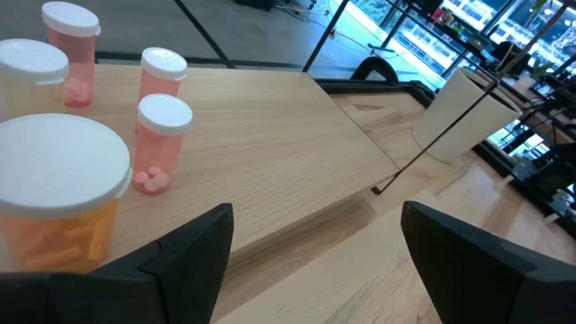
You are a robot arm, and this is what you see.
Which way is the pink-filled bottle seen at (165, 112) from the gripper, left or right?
left
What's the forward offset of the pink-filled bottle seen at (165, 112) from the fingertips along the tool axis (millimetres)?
approximately 52 mm
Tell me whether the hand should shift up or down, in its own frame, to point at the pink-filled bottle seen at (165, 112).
up
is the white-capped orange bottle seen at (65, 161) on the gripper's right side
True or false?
false
